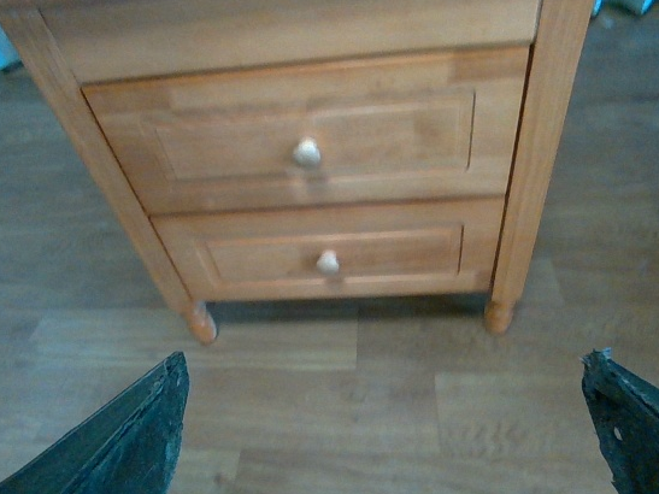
**Can you tell how far the spot at pixel column 327, row 430 is from the camera?
1: 39.4 inches
2: 23.0 inches**
2

**Looking at this photo, would you say the floor seen at column 348, row 443 is nearer to the camera than the spot at pixel column 635, row 104?
1: Yes
2: No**
1

**How much distance separates the camera from the spot at pixel column 389, row 350?
1: 25.7 inches
2: 18.1 inches**
1

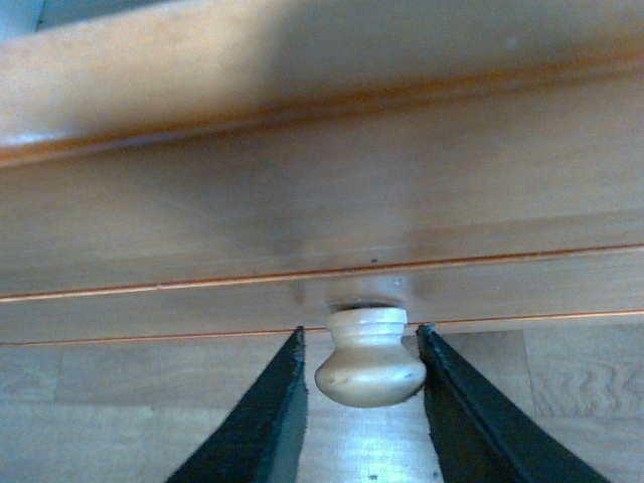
**Can you tell how far the round drawer knob seen at column 368, row 359 is from the camera?
1: 24.5 inches
2: 3.4 inches
3: 6.6 inches
4: 12.7 inches**
2

**Looking at this photo, would you say the spot at pixel column 135, row 433 is nearer to the camera than the spot at pixel column 599, row 339?
1: No
2: Yes**
1

**How much distance separates the camera from the spot at pixel column 481, row 410?
1: 2.8 inches
2: 5.0 inches**
1

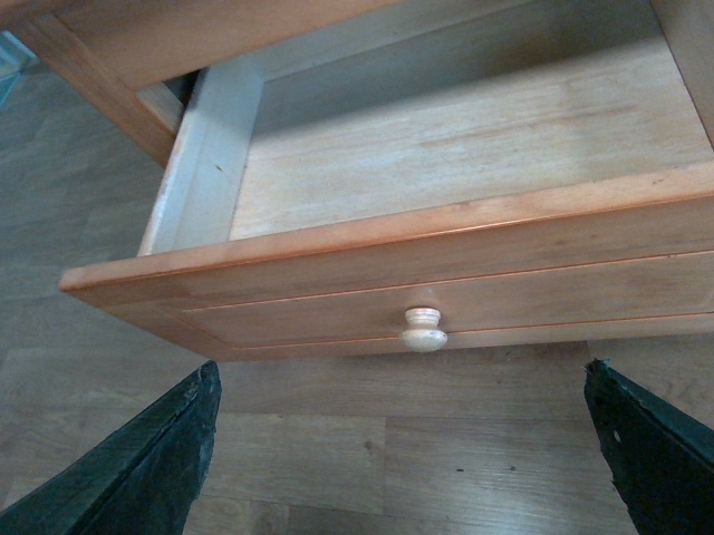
**Can you tell how far the spot at pixel column 321, row 240 is from the camera?
1: 7.4 inches
2: 5.2 inches
3: 3.7 inches**
1

**Looking at this photo, would you say the round knob seen at column 424, row 330 is nearer to the camera than the spot at pixel column 380, row 54?
1: No
2: Yes**
2

**How much distance separates the camera from the spot at pixel column 515, row 177?
1: 18.8 inches
2: 11.6 inches**
2

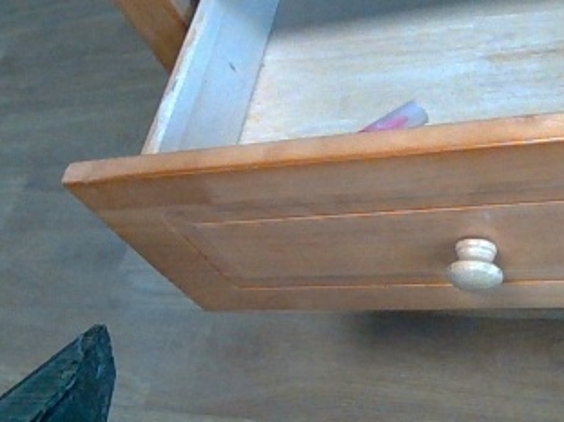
**Can you tell how far the spot at pixel column 102, row 96 is from the camera?
1: 15.3 inches
2: 43.0 inches
3: 72.0 inches
4: 25.7 inches**
2

**Looking at this photo, would you say the spot at pixel column 106, row 352 is nearer to the camera than the spot at pixel column 86, row 147?
1: Yes
2: No**
1

**How much distance separates the camera from the spot at pixel column 11, row 332?
1: 13.7 inches
2: 57.8 inches
3: 22.1 inches
4: 35.7 inches**
4

